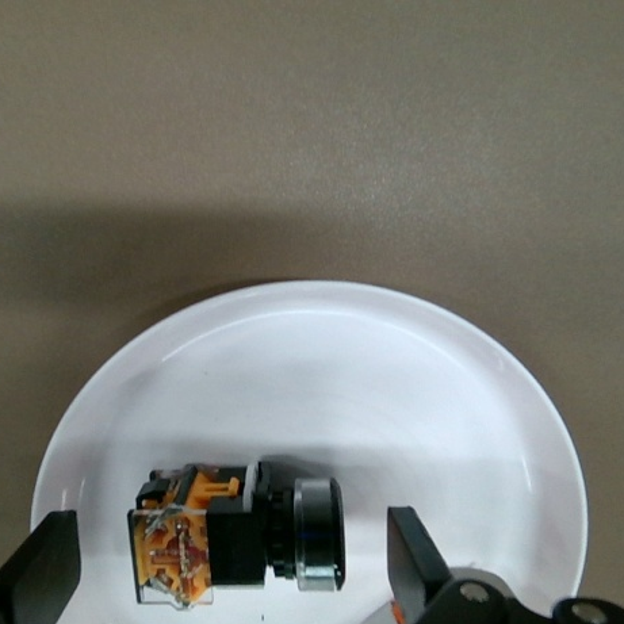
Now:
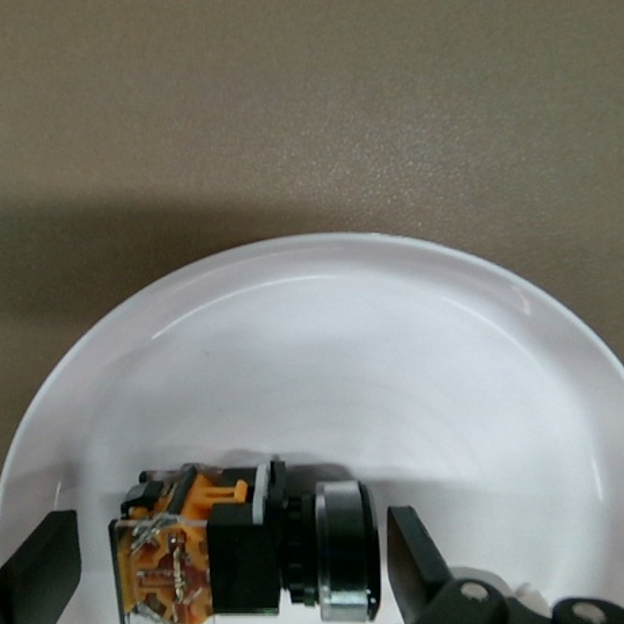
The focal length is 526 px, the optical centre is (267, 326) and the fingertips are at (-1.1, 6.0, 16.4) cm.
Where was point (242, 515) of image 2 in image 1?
[235, 505]
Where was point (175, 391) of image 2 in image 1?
[180, 403]
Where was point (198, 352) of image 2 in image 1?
[199, 372]
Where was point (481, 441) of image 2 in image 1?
[430, 442]
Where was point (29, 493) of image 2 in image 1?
[60, 486]
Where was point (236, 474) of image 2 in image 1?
[229, 472]
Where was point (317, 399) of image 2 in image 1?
[296, 408]
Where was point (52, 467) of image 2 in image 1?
[78, 465]
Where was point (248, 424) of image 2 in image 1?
[239, 429]
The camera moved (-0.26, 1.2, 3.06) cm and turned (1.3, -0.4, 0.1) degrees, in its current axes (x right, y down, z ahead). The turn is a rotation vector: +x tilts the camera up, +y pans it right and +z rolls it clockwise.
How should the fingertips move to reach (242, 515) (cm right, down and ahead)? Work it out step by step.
Match in image 1: (235, 505)
Lens distortion: small
Without the rotation = (235, 505) rotated by (-1.3, 0.4, -0.1) degrees = (239, 518)
Parallax in x = 239 - 242 = -3 px, too small to triangulate
Depth by eye ≈ 13.0 cm
Right of the camera = (x - centre x) · depth / focal length = (242 - 267) · 13.0 / 526 = -0.6 cm
Down from the camera = (y - centre y) · depth / focal length = (515 - 326) · 13.0 / 526 = 4.7 cm
Offset = (right, down, depth) - fingertips = (-0.6, 4.7, 13.0) - (-1.1, 6.0, 16.4) = (0.5, -1.3, -3.4) cm
Would closing now pinch that exact spot? maybe
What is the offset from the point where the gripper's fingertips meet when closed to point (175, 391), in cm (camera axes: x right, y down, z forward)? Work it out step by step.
Match in image 1: (180, 403)
Lens distortion: small
Without the rotation = (180, 403) rotated by (-1.3, 0.4, -0.1) degrees = (184, 415)
Parallax in y = 415 - 391 = 24 px
Pixels from centre = 415 - 326 = 89 px
Depth = (focal length · move down - pixels from centre · move ahead) / parallax = (526 · 1.2 - 89 · 3.06) / 24 = (631.2 - 272.34) / 24 = 358.86 / 24 = 15.0 cm
Right of the camera = (x - centre x) · depth / focal length = (175 - 267) · 15.0 / 526 = -2.6 cm
Down from the camera = (y - centre y) · depth / focal length = (391 - 326) · 15.0 / 526 = 1.9 cm
Offset = (right, down, depth) - fingertips = (-2.6, 1.9, 15.0) - (-1.1, 6.0, 16.4) = (-1.5, -4.1, -1.4) cm
Would closing now pinch that exact spot? no
